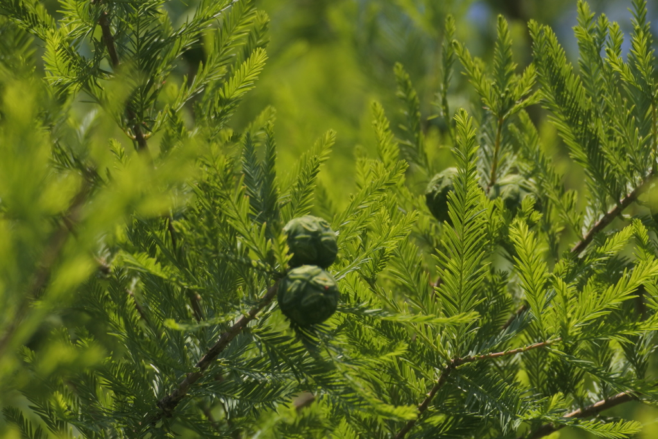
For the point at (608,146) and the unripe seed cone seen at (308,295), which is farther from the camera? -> the point at (608,146)
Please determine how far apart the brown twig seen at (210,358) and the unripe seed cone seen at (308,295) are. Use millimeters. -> roughly 60 millimetres
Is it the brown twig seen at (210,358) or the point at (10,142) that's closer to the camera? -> the point at (10,142)
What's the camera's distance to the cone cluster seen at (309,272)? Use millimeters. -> roughly 341 millimetres
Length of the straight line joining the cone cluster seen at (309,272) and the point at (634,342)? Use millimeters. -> roughly 184 millimetres
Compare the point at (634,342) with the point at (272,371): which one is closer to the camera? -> the point at (272,371)
